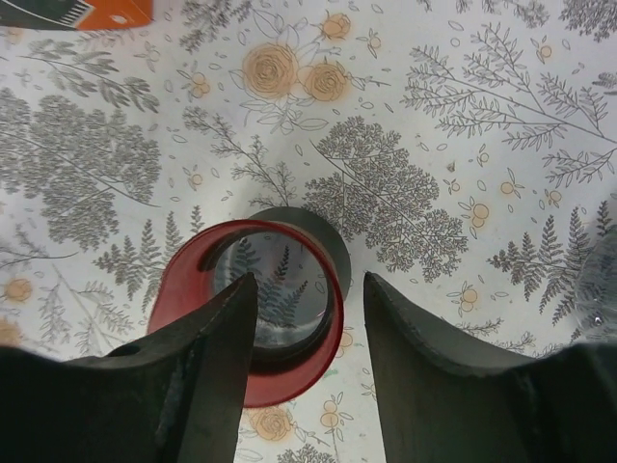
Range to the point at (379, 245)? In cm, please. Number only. 26.8
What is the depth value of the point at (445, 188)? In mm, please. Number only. 265
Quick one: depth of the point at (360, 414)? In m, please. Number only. 0.274
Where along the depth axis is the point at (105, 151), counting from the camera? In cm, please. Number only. 27.5
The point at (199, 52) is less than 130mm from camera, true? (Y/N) N
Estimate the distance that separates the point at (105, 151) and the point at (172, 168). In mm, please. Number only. 52
